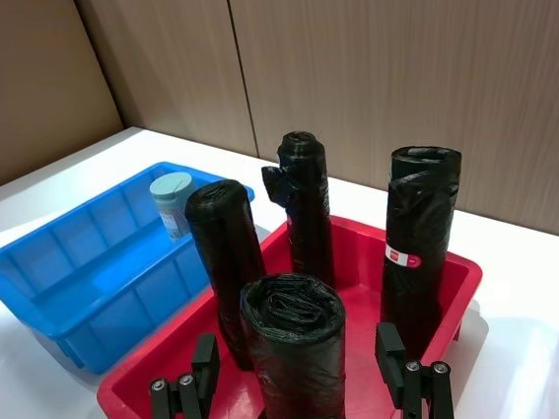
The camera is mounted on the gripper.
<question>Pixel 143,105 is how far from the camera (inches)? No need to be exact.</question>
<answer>32 in</answer>
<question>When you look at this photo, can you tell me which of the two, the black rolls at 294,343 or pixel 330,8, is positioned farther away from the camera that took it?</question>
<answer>pixel 330,8</answer>
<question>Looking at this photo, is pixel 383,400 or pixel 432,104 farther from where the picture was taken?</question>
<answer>pixel 432,104</answer>
